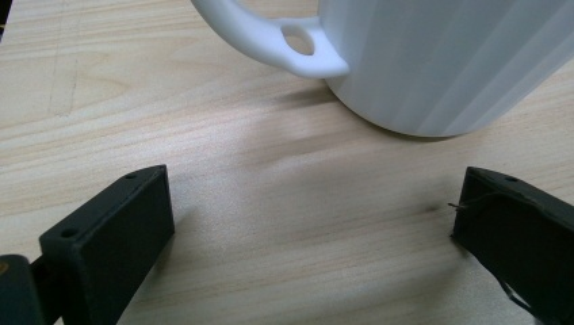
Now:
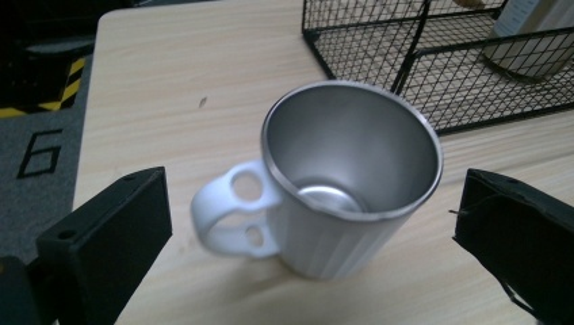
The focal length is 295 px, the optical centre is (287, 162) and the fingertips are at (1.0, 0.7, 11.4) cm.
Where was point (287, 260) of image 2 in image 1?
[355, 105]
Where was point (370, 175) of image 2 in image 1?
out of view
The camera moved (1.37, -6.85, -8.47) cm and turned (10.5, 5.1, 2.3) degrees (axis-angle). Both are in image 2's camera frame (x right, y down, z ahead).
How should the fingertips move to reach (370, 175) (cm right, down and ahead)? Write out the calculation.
In image 1: out of view, so can't triangulate
Estimated depth ≈ 19.8 cm
Right of the camera = (x − centre x) × depth / focal length = (370 − 287) × 19.8 / 295 = 5.6 cm
Down from the camera = (y − centre y) × depth / focal length = (175 − 162) × 19.8 / 295 = 0.9 cm
From the fingertips = (right, down, depth) − fingertips = (5.6, 0.9, 19.8) − (1.0, 0.7, 11.4) = (4.6, 0.2, 8.4) cm
If I closed now, would that point be between the fingertips? no
